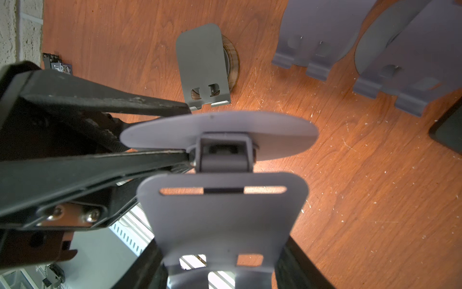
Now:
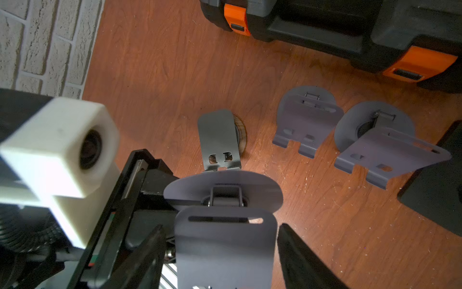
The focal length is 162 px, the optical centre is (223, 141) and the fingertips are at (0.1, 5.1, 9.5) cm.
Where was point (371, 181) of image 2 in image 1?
[402, 107]
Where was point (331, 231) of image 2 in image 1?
[336, 177]
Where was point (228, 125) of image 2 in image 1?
[216, 46]
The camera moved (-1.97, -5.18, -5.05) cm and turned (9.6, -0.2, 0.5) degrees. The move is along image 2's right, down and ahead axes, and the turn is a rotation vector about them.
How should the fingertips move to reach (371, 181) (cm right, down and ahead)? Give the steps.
Same point in image 1: (402, 107)
Lens distortion: small, but non-square pixels can throw off triangulation
Depth by eye: about 20.3 cm
Right of the camera: about 18.6 cm
Down from the camera: about 4.6 cm
Offset = (right, down, depth) - fingertips = (18.6, 4.6, 20.3) - (0.1, 5.1, 9.5) = (18.5, -0.5, 10.8) cm
Is that point where the fingertips would close? no
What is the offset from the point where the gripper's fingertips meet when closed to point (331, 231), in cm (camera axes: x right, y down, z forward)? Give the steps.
Same point in image 1: (336, 177)
Lens distortion: small, but non-square pixels can throw off triangulation
Depth by eye: about 24.5 cm
Right of the camera: about 16.5 cm
Down from the camera: about 12.6 cm
Offset = (right, down, depth) - fingertips = (16.5, 12.6, 24.5) - (0.1, 5.1, 9.5) = (16.4, 7.5, 15.0) cm
Is that point where the fingertips would close? no
